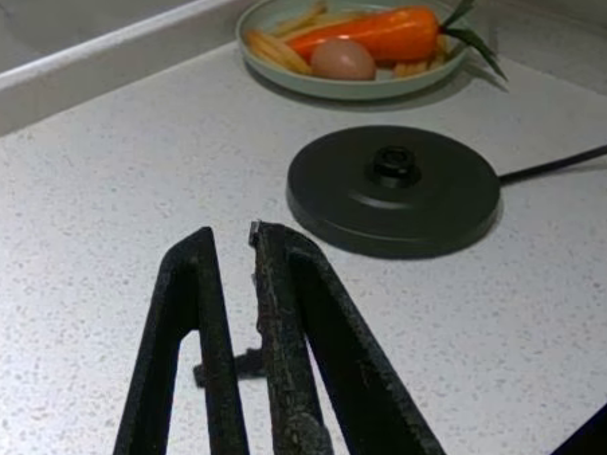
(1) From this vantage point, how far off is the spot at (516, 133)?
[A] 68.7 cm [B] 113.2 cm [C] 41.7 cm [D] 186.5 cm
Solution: A
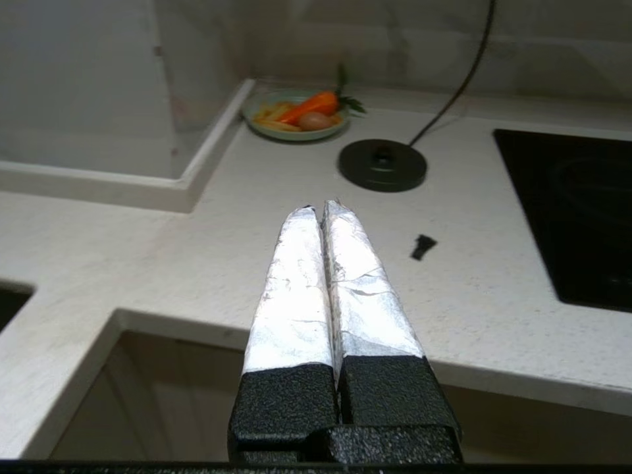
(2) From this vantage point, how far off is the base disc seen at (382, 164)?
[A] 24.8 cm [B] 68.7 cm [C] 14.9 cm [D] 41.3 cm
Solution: B
